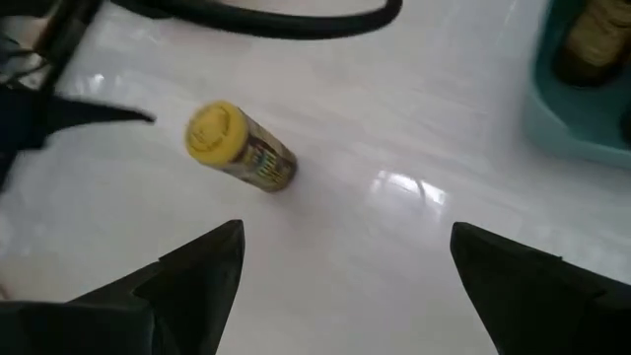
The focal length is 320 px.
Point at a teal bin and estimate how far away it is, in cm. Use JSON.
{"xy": [573, 114], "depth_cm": 24.9}
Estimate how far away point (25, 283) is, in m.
0.41
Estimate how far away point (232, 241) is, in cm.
9.2
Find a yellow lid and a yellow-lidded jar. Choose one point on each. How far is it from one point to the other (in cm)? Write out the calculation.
Yellow lid: pixel (218, 124), depth ≈ 23.0 cm
Yellow-lidded jar: pixel (231, 144), depth ≈ 23.0 cm
Gap across the image ≈ 1.7 cm
Depth gap = 23.0 - 23.0 = 0.0 cm
Straight-line distance = √(gap across the image² + depth gap²) = √(1.7² + 0.0²) = 1.7 cm
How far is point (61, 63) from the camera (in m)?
0.50
